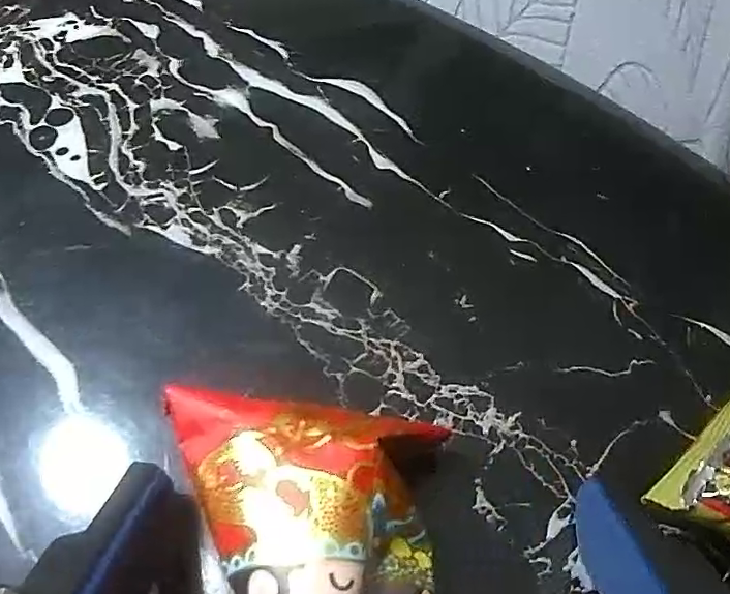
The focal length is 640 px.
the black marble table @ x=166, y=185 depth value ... 0.170 metres.
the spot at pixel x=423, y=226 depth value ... 0.162 metres.
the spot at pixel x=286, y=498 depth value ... 0.092 metres.
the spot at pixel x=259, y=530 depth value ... 0.090 metres.
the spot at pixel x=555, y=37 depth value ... 0.403 metres.
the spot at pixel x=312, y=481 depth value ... 0.093 metres.
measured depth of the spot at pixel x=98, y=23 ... 0.224 metres.
